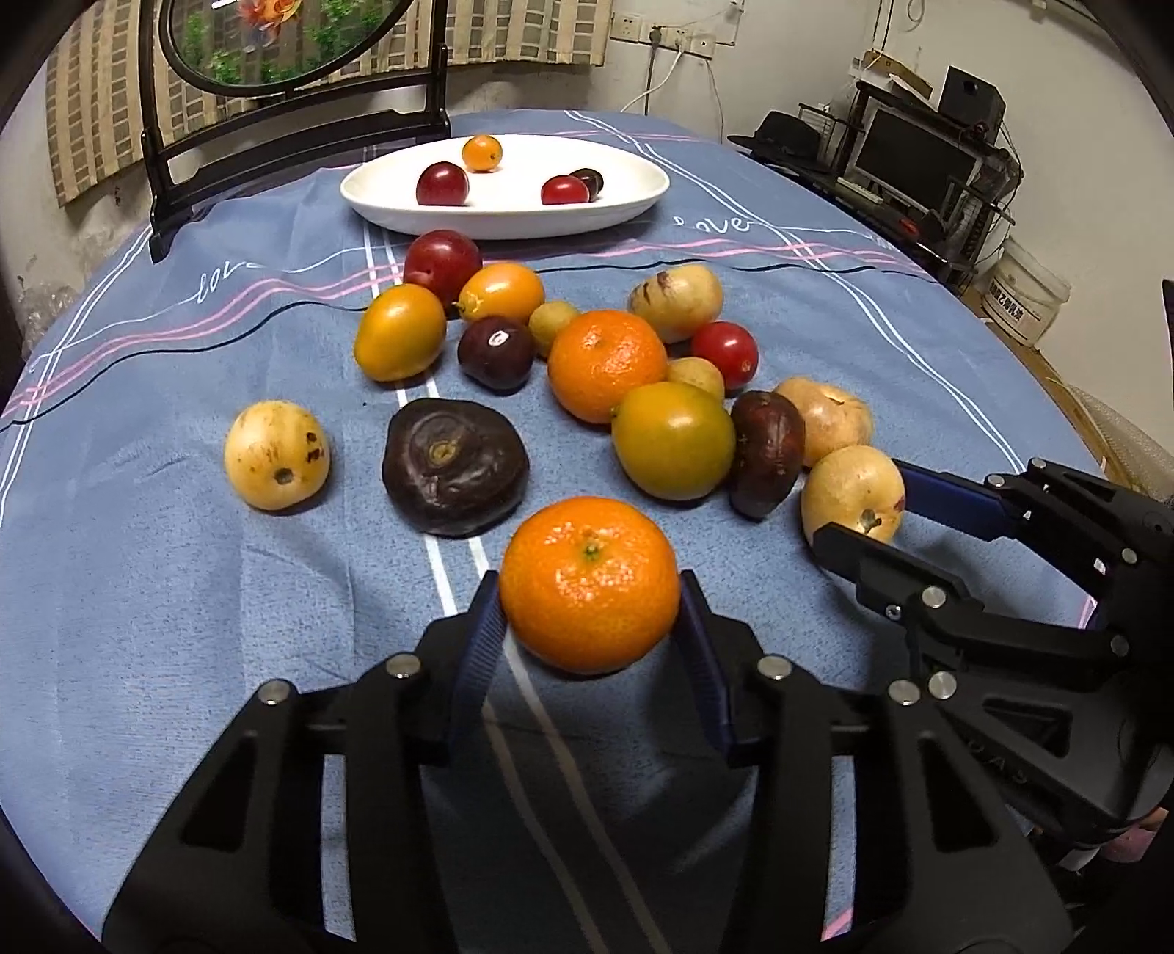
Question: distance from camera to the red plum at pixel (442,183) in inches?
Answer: 9.8

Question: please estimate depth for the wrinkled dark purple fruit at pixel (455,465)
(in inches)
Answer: 5.1

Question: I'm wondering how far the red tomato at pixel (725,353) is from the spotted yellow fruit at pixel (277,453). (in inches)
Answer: 6.8

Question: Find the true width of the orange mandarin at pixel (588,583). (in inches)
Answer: 1.7

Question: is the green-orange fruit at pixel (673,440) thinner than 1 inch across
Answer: no

